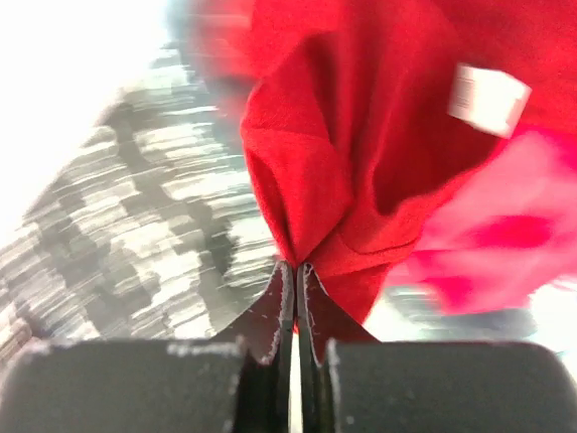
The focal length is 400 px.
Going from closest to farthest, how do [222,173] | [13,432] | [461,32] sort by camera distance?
[13,432] < [461,32] < [222,173]

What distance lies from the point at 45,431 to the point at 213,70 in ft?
1.232

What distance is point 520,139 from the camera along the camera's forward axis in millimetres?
228

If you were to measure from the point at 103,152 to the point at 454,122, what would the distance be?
15.40 inches

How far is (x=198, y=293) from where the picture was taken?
43.6cm

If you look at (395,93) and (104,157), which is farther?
(104,157)

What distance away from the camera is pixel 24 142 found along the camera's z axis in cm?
40.3

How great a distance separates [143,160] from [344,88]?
11.65 inches

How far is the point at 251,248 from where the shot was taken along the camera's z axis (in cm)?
39.2

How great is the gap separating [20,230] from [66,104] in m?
0.280

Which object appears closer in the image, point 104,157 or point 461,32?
point 461,32

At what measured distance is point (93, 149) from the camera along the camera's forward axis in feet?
1.536

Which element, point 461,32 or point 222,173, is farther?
point 222,173

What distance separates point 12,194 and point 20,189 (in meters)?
0.012

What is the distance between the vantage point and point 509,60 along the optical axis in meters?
0.232

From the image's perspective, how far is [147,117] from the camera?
0.422m

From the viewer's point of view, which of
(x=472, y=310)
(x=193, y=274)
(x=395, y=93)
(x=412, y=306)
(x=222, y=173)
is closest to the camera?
(x=395, y=93)

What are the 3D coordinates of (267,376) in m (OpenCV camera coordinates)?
(-0.002, 0.018, 0.044)

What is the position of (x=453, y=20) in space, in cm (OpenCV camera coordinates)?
(10.0, -11.9, 23.6)

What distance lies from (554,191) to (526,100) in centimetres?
5.6

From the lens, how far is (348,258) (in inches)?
7.13

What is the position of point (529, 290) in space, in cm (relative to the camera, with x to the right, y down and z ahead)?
(16.4, 5.0, 26.1)

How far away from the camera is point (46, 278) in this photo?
563 mm
